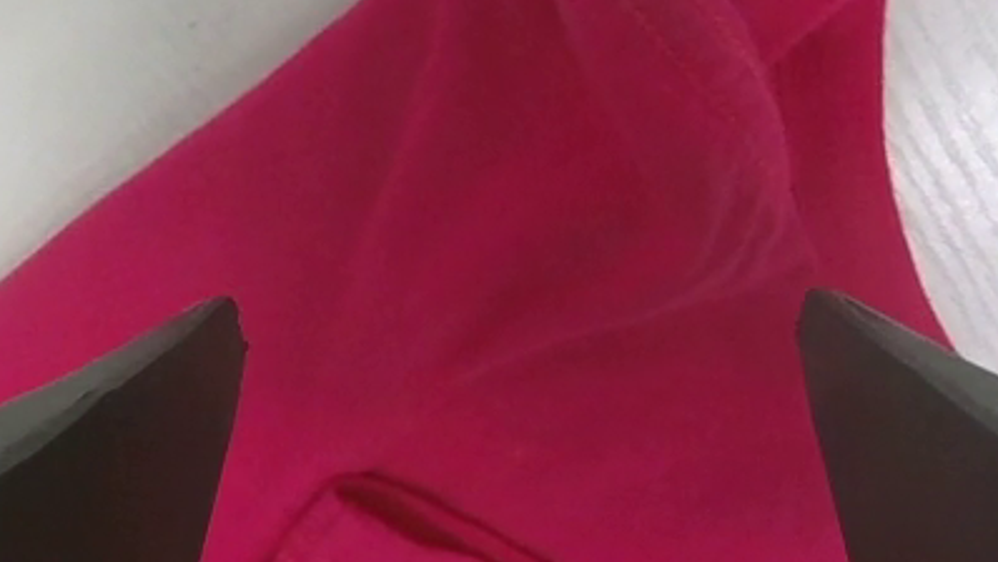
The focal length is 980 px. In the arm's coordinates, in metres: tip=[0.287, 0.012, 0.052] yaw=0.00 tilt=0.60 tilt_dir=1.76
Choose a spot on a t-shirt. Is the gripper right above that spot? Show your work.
T-shirt: pixel (520, 222)
Where the gripper would land: (542, 250)
Offset right in the image ~ -0.004 m
Offset up in the image ~ 0.005 m
Image right, in the arm's axes = (cos(yaw), sin(yaw)) = (cos(0.00), sin(0.00)) = (1.000, 0.000)
Image up, in the arm's axes = (-sin(yaw), cos(yaw)) = (0.000, 1.000)
Move = offset right * image right + offset up * image up = -0.004 * (1.000, 0.000) + 0.005 * (0.000, 1.000) = (-0.004, 0.005) m
New position = tip + move = (0.287, 0.012) + (-0.004, 0.005) = (0.283, 0.017) m
Distance to move = sqrt((-0.004)**2 + 0.005**2) = 0.006 m
Lined up (within 0.02 m)? 0.006 < 0.02, so yes
